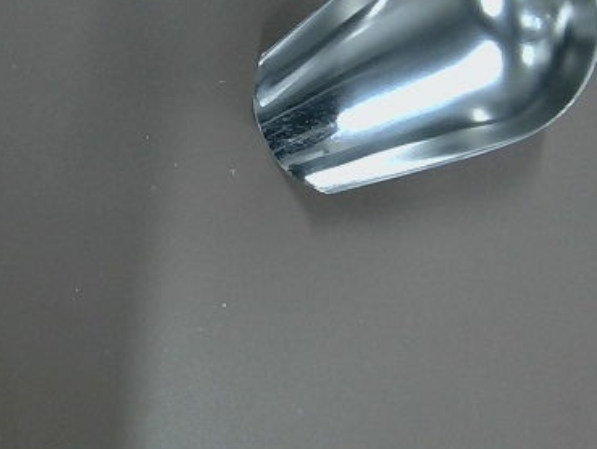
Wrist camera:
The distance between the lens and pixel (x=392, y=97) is 13.0 inches.
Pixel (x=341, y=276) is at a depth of 14.0 inches.
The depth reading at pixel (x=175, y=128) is 13.6 inches.
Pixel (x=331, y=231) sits 14.0 inches from the camera.
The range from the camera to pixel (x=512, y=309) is 14.4 inches.
